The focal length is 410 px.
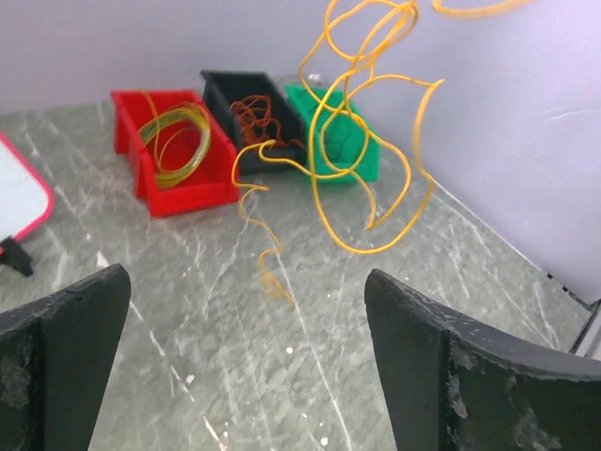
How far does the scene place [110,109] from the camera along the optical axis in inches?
23.80

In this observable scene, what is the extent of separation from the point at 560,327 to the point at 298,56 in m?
0.686

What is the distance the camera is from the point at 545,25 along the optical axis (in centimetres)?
65.7

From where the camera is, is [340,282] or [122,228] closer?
[122,228]

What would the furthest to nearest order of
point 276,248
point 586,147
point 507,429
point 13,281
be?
point 586,147
point 276,248
point 13,281
point 507,429

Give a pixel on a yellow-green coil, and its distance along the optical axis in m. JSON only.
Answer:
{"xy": [178, 145], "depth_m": 0.574}

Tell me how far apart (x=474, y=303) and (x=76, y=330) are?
0.590 m

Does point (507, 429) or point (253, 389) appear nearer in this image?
point (507, 429)

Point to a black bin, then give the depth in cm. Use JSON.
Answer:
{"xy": [222, 86], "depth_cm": 65.0}

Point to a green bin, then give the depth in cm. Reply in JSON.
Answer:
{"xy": [358, 164], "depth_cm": 67.5}

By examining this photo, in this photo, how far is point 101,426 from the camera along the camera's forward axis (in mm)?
326

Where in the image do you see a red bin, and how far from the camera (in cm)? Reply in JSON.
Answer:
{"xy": [185, 193], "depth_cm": 48.4}

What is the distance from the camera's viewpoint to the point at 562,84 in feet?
2.191

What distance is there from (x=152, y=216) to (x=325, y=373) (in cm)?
26.5

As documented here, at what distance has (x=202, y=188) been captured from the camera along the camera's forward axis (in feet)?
1.629

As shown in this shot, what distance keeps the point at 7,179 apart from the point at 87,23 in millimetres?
284

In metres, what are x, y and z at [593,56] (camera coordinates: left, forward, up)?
(-0.426, 0.632, 0.246)

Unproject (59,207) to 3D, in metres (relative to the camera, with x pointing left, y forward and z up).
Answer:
(0.286, 0.454, 0.022)

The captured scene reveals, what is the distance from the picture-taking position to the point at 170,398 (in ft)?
1.189

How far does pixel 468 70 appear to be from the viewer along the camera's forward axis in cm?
75.1

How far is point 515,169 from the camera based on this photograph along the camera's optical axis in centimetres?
75.2
